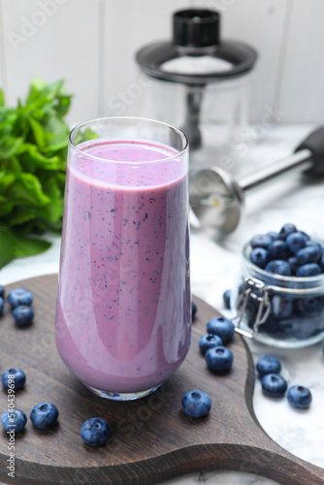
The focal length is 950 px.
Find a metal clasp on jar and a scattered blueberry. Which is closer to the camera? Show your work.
Metal clasp on jar: pixel (255, 296), depth ≈ 62.0 cm
Scattered blueberry: pixel (95, 432), depth ≈ 53.7 cm
Comparison: 53.7 < 62.0
Closer to the camera: scattered blueberry
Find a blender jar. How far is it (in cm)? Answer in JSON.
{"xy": [200, 86], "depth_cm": 80.7}
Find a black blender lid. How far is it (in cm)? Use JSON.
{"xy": [196, 49], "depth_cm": 79.2}
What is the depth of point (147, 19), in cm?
88.8
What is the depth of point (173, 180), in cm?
52.4
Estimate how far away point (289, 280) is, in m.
0.606
